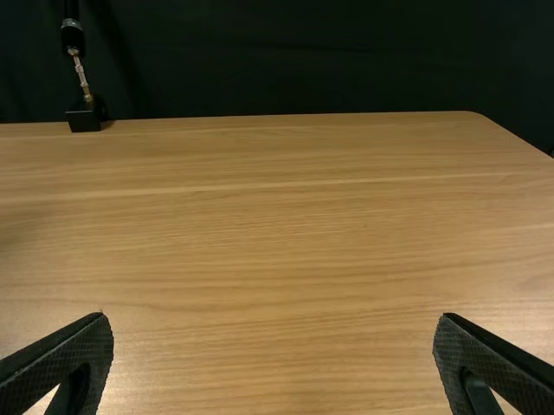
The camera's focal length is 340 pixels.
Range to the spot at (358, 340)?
About 250 millimeters

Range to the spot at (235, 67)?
About 625 millimeters

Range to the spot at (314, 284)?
About 292 millimeters

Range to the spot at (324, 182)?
About 424 millimeters

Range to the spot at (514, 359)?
About 65 millimeters

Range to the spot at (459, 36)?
About 609 millimeters

